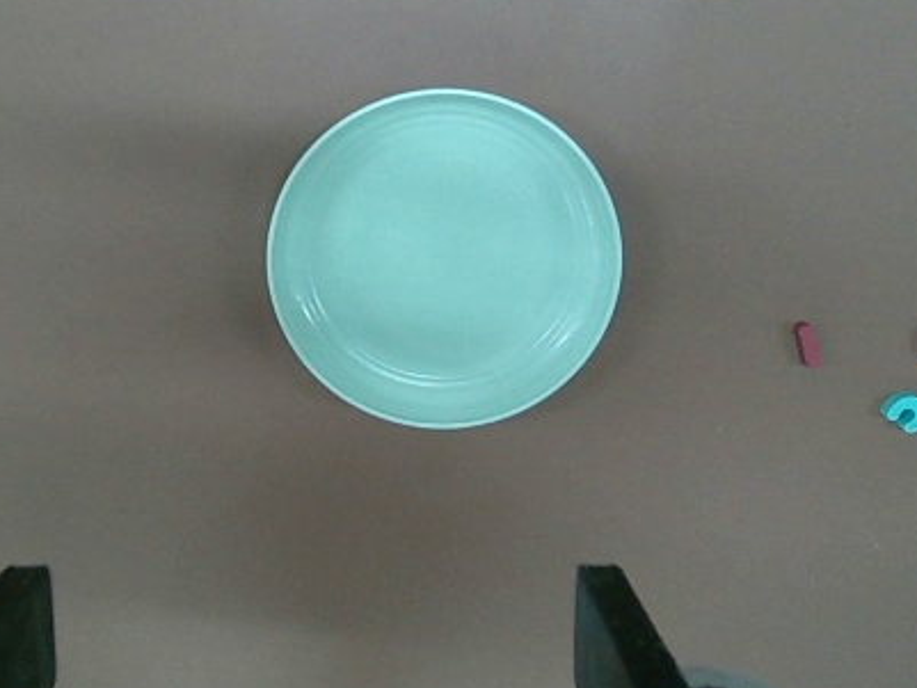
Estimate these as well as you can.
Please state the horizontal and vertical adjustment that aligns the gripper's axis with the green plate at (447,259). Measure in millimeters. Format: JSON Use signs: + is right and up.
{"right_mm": 53, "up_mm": 26}

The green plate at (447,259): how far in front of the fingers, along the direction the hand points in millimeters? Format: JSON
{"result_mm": 354}

